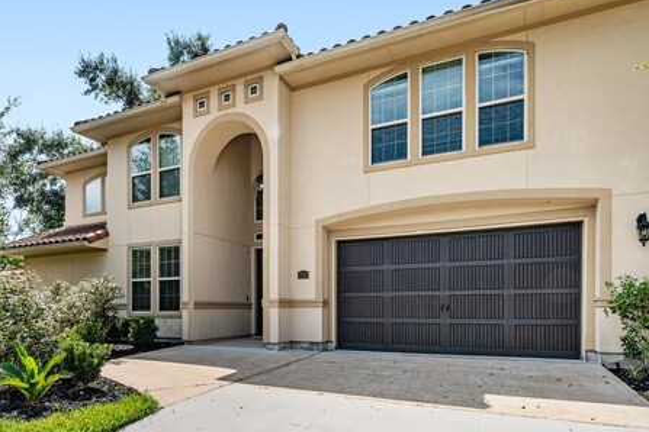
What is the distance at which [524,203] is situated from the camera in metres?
8.02

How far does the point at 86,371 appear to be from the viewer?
231 inches

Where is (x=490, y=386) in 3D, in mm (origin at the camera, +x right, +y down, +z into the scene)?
(2332, 2388, 5990)

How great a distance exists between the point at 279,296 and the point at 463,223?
428 centimetres

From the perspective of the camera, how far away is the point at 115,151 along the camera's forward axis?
13295mm

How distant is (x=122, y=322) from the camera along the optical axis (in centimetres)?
1160

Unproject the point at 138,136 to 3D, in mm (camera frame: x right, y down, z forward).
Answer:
(-5435, -2345, 12953)

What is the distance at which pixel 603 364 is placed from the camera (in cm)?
709

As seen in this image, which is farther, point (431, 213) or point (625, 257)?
point (431, 213)

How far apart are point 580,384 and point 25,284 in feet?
25.9

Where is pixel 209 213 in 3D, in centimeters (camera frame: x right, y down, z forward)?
(-302, -7, 1165)

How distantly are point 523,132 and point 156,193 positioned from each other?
9.69 metres

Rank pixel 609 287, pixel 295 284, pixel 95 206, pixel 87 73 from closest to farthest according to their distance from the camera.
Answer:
pixel 609 287, pixel 295 284, pixel 95 206, pixel 87 73

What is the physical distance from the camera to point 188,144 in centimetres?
1121

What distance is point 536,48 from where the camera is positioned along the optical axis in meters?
7.89

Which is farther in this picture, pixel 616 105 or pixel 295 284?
pixel 295 284

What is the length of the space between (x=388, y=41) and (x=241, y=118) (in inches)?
154

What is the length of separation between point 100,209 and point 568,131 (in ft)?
45.3

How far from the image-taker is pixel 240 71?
406 inches

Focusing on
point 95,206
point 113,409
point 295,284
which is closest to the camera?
point 113,409

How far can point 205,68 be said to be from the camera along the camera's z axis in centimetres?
1029

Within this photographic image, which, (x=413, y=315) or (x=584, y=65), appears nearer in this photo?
(x=584, y=65)

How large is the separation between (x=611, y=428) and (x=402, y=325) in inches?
203
